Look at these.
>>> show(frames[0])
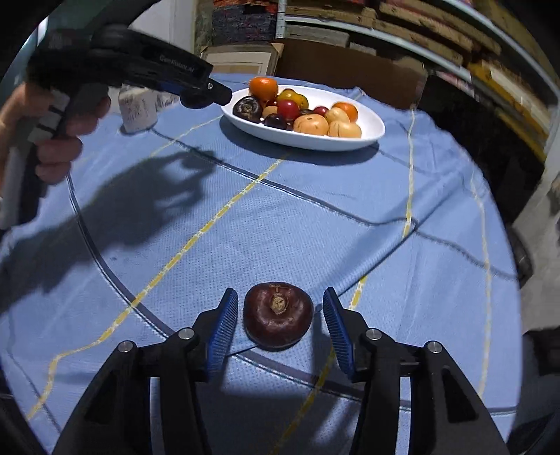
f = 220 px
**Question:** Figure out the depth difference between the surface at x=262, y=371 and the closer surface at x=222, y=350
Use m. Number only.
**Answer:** 0.026

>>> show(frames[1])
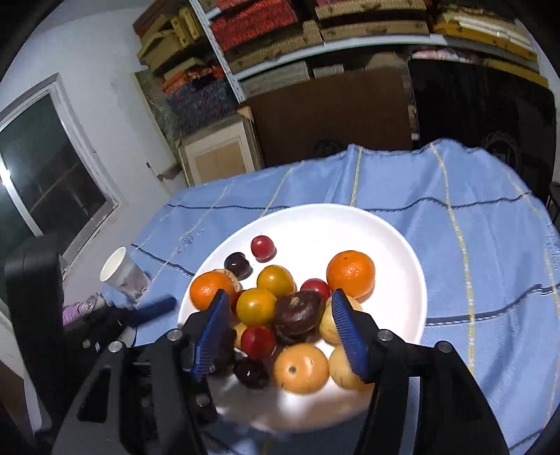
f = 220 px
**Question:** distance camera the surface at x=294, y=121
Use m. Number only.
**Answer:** 1.027

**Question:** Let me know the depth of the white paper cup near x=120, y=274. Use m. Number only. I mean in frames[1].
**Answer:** 0.273

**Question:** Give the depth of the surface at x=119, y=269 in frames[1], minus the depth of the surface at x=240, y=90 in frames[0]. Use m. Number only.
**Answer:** -0.050

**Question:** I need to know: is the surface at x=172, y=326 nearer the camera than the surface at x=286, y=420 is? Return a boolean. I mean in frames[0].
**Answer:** false

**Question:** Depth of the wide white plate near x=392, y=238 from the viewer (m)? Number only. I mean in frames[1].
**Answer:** 0.198

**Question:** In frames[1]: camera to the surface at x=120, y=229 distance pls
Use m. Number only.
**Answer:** 1.101

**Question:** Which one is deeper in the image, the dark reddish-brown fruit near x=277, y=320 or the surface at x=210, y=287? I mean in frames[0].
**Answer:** surface at x=210, y=287

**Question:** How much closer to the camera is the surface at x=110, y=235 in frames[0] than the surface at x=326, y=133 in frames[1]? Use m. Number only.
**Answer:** 0.855

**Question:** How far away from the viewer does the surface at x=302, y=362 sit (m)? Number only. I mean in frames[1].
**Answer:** 0.139

